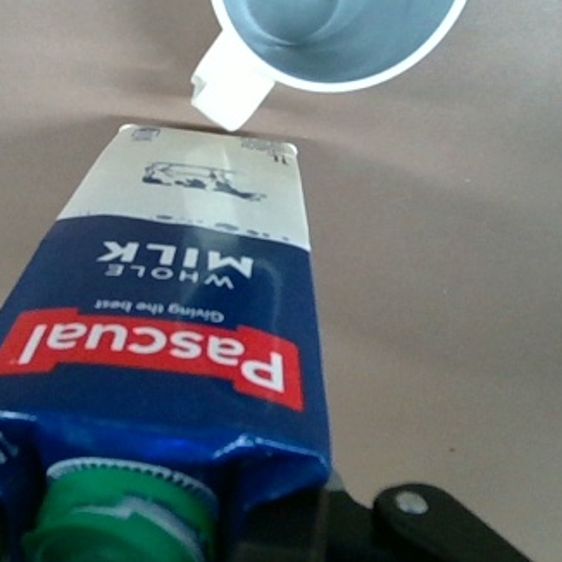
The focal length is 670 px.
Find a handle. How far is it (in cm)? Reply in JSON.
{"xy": [231, 83], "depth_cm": 22.3}
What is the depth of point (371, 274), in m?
0.33
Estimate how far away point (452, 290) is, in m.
0.34
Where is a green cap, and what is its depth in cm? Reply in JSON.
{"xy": [124, 535], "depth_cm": 9.9}
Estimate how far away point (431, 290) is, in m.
0.34
